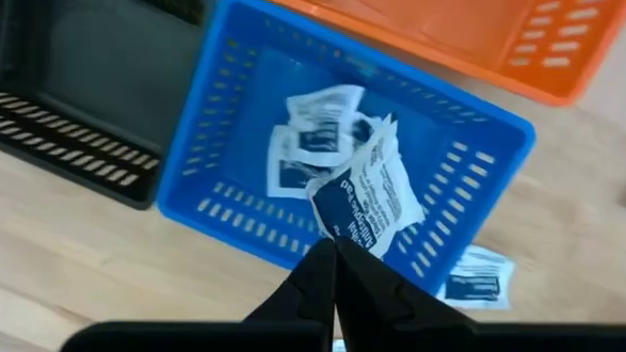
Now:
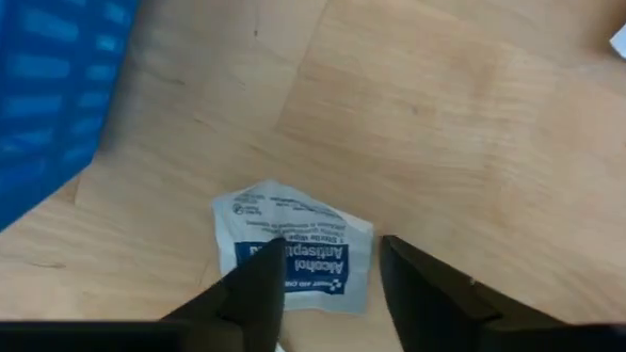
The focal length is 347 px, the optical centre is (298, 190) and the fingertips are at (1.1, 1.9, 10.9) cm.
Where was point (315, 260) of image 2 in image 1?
[485, 285]
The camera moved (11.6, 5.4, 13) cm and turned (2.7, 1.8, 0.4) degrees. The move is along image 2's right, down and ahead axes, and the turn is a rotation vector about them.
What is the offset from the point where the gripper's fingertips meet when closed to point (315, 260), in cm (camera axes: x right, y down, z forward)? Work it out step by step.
Same point in image 1: (485, 285)
Lens distortion: small
Corrected for the turn = (485, 285) rotated by (-2.7, -1.8, -0.4) degrees = (474, 300)
Shift in x = 474 - 315 = 159 px
Pixels from centre = 474 - 298 = 176 px
Depth = (focal length * move right - pixels from centre * move ahead) / shift = (347 * 11.6 - 176 * 13) / 159 = (4025.2 - 2288) / 159 = 1737.2 / 159 = 10.9 cm
Right of the camera = (x - centre x) * depth / focal length = (315 - 298) * 10.9 / 347 = 0.5 cm
Down from the camera = (y - centre y) * depth / focal length = (260 - 190) * 10.9 / 347 = 2.2 cm
Offset = (right, down, depth) - fingertips = (0.5, 2.2, 10.9) - (1.1, 1.9, 10.9) = (-0.6, 0.3, 0.0) cm
If I closed now, would that point be between the fingertips? yes
